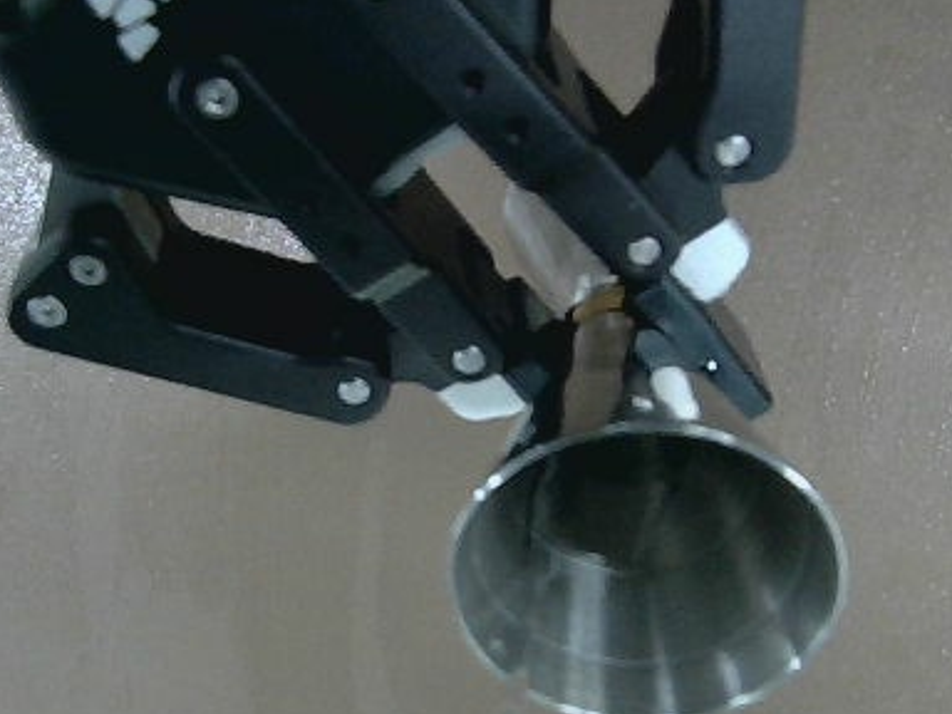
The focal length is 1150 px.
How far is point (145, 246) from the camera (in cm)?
17.0
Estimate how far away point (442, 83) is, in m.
0.14
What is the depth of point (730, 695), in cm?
14.6
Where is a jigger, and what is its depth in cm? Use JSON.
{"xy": [648, 583], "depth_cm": 16.1}
